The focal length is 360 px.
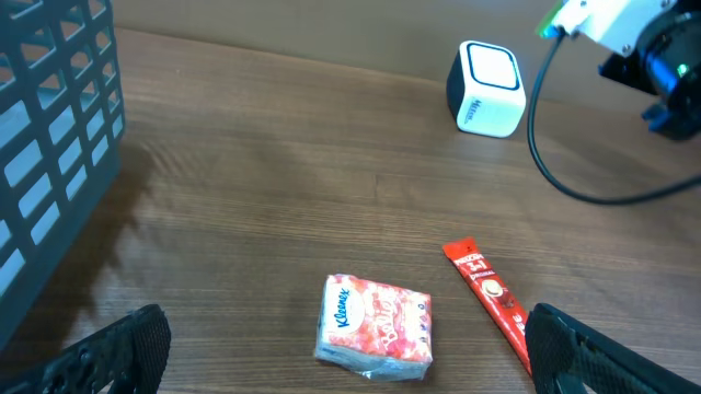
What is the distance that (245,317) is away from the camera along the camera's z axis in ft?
0.790

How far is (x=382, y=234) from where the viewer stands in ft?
1.057

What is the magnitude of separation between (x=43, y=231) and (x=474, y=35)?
0.591m

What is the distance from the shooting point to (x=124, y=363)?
0.077m

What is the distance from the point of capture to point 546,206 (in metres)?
0.406

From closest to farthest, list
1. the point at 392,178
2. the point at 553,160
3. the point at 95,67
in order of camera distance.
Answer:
1. the point at 95,67
2. the point at 392,178
3. the point at 553,160

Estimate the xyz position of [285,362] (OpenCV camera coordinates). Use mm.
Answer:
(-42, 105, 224)

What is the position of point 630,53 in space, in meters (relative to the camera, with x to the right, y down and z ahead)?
(0.246, -0.128, 0.310)

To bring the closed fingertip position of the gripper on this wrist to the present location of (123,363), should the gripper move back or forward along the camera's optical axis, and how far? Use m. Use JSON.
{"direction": "back", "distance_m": 0.018}

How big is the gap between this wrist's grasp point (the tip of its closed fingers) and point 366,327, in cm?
13.6

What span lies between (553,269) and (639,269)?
0.104m

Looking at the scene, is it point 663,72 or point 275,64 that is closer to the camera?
point 663,72

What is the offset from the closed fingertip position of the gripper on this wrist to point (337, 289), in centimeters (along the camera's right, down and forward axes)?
(-0.8, 2.7, 14.2)

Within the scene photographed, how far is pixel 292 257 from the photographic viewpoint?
0.284 metres

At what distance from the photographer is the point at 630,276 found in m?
0.347

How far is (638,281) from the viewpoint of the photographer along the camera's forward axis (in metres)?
0.343

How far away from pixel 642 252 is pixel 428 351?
311mm

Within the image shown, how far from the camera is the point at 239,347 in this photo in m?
0.226

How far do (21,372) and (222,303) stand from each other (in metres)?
0.107

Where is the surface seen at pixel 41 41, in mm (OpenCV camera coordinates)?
(-162, -82, 184)

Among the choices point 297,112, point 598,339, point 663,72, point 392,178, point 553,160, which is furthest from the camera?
point 553,160

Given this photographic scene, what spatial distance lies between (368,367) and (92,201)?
0.782 feet

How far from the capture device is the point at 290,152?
0.384m

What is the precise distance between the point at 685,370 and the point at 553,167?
0.261 meters

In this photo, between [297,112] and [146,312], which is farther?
[297,112]

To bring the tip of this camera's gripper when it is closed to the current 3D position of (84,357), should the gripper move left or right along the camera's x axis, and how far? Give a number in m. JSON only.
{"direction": "left", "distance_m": 0.050}

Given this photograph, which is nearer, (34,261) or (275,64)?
(34,261)
